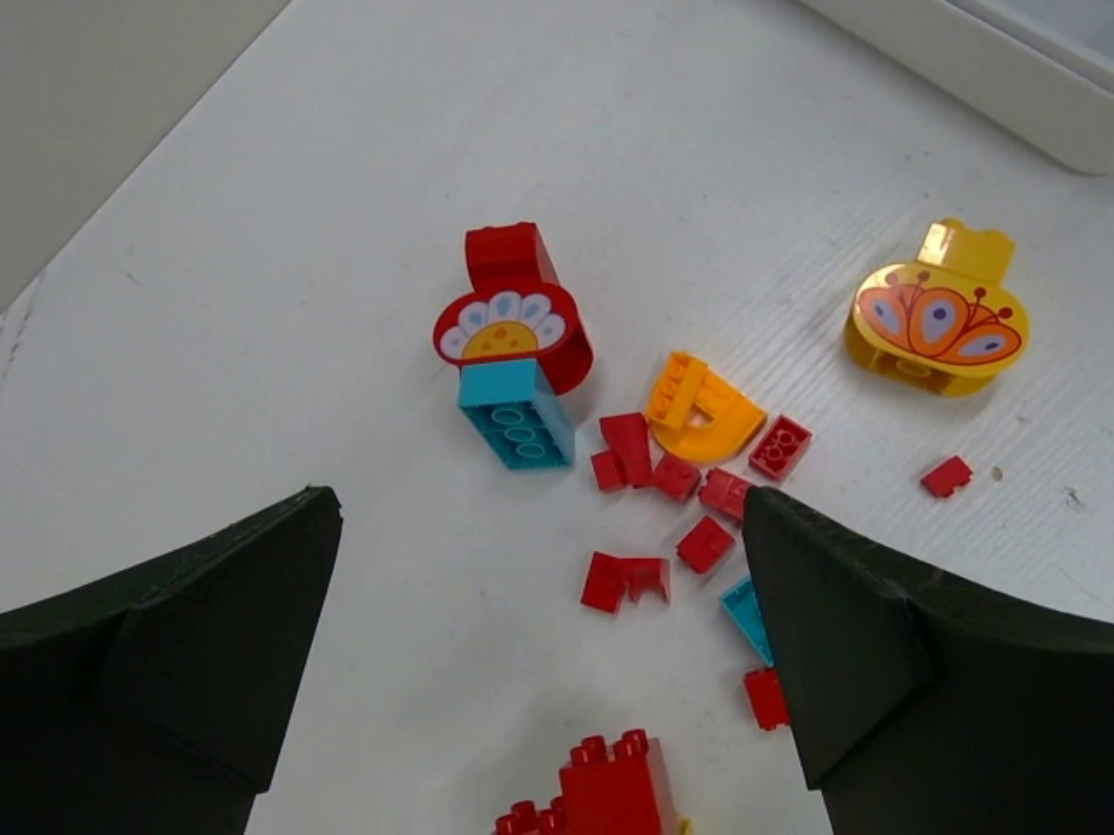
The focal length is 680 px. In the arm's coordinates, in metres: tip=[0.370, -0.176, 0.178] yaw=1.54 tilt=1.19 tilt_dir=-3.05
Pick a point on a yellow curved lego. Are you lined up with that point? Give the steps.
Yellow curved lego: at (933, 322)
Going straight down, the gripper lands at: (646, 557)
Offset right in the picture ≈ 0.117 m
Offset up in the picture ≈ 0.083 m
Picture right, in the arm's axes = (cos(yaw), sin(yaw)) = (cos(1.54), sin(1.54)) = (0.031, 1.000)
Picture up, in the arm's axes = (-sin(yaw), cos(yaw)) = (-1.000, 0.031)
Move = offset right · picture right + offset up · picture up = 0.117 · (0.031, 1.000) + 0.083 · (-1.000, 0.031) = (-0.079, 0.120) m
New position = tip + move = (0.370, -0.176) + (-0.079, 0.120) = (0.291, -0.056) m
Length of the move = √((-0.079)² + 0.120²) = 0.144 m
Lined up (within 0.02 m)? 0.144 ≥ 0.02, so no
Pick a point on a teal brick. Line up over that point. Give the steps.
Teal brick: at (509, 400)
Going straight down, the gripper lands at: (646, 557)
Offset right in the picture ≈ -0.043 m
Offset up in the picture ≈ 0.057 m
Picture right, in the arm's axes = (cos(yaw), sin(yaw)) = (cos(1.54), sin(1.54)) = (0.031, 1.000)
Picture up, in the arm's axes = (-sin(yaw), cos(yaw)) = (-1.000, 0.031)
Move = offset right · picture right + offset up · picture up = -0.043 · (0.031, 1.000) + 0.057 · (-1.000, 0.031) = (-0.058, -0.041) m
New position = tip + move = (0.370, -0.176) + (-0.058, -0.041) = (0.312, -0.217) m
Length of the move = √((-0.058)² + (-0.041)²) = 0.071 m
Lined up already (within 0.02 m)? 0.071 ≥ 0.02, so no
